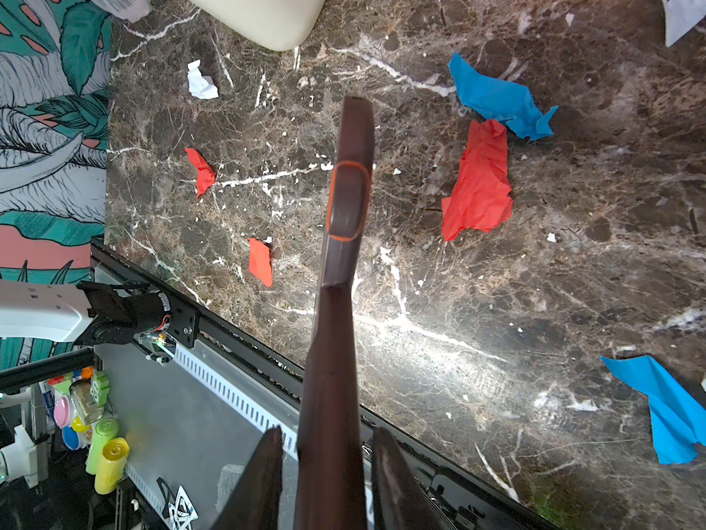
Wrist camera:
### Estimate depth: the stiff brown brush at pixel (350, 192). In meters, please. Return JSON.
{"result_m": 0.123}

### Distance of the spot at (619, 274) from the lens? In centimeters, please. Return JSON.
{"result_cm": 25.2}

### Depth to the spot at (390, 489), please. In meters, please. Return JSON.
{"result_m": 0.067}

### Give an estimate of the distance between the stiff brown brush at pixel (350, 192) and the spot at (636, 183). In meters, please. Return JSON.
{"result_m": 0.244}

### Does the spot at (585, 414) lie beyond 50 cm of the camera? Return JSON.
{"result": false}

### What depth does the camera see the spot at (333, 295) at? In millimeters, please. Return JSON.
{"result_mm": 136}

